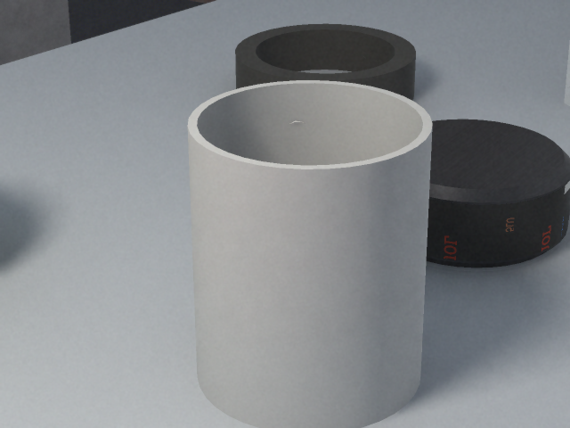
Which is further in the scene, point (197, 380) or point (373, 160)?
point (197, 380)

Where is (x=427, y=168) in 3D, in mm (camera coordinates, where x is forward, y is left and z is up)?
(419, -46, 14)

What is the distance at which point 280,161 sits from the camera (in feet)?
1.539

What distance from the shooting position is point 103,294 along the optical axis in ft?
1.693

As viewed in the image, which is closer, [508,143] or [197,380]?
[197,380]

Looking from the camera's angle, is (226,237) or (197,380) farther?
(197,380)

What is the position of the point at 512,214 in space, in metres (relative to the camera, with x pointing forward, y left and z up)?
(0.522, -0.090, 0.000)

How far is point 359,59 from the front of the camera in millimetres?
750

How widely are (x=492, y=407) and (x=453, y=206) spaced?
103 mm

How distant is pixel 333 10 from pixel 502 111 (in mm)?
206

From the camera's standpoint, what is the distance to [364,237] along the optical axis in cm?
40.3

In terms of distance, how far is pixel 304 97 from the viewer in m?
0.460

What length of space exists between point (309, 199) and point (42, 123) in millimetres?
322

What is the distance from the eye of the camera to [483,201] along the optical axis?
0.518 meters

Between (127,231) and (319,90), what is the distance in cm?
14.4

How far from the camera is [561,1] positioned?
0.884 m

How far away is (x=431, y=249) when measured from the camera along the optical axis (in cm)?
53.2

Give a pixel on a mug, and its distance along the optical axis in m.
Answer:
(309, 251), 0.401 m
